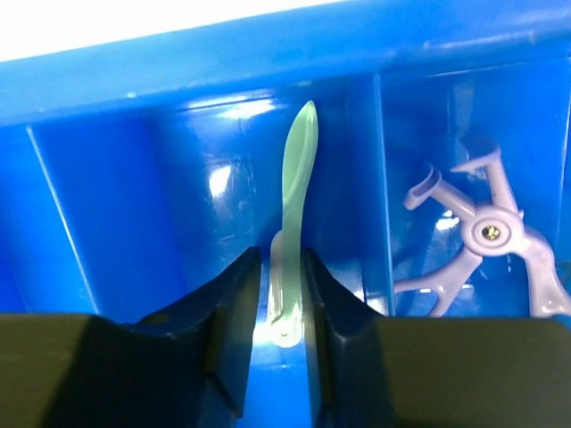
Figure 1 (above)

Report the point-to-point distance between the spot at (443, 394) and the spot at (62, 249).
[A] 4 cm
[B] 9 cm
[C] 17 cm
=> C
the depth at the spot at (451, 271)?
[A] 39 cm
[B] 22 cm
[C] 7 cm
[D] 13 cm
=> D
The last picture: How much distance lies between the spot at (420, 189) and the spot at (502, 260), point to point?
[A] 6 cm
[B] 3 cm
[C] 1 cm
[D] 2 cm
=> A
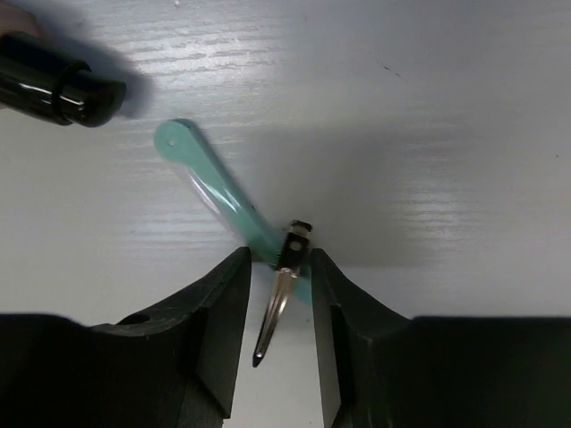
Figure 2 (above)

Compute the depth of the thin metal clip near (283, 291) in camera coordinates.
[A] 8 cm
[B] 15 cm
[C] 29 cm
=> B
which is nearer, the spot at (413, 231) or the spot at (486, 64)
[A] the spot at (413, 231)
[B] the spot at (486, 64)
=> B
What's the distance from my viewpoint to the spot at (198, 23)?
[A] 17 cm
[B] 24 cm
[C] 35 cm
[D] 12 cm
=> D
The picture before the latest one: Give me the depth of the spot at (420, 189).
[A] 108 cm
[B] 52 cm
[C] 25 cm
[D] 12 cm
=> D
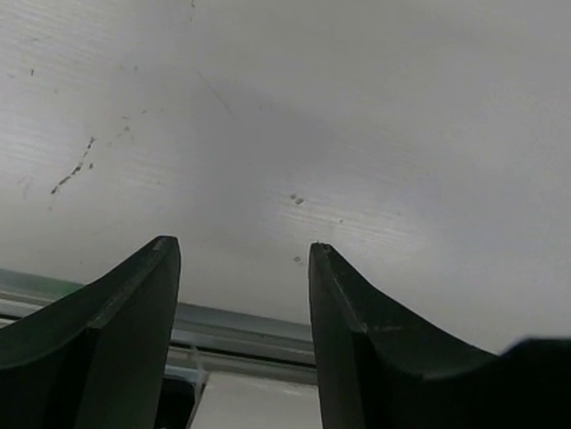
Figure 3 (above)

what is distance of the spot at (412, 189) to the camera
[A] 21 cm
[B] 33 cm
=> B
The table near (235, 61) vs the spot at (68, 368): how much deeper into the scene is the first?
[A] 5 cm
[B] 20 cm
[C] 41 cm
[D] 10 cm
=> B
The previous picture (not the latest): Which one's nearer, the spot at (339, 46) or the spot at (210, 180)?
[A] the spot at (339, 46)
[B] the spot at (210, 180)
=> A
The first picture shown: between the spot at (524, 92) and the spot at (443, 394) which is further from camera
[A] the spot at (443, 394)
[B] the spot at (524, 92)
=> B
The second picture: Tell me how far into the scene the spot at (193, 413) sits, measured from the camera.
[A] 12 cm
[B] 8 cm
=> B
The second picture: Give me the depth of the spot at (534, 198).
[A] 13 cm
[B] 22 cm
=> A
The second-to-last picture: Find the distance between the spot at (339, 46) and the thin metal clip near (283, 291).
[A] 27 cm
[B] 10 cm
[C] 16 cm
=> B
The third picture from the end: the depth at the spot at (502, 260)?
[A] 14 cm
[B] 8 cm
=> A
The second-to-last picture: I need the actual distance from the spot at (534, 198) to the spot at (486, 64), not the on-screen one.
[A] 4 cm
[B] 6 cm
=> B
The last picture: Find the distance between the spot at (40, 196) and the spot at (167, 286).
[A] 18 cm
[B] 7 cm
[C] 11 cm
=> A
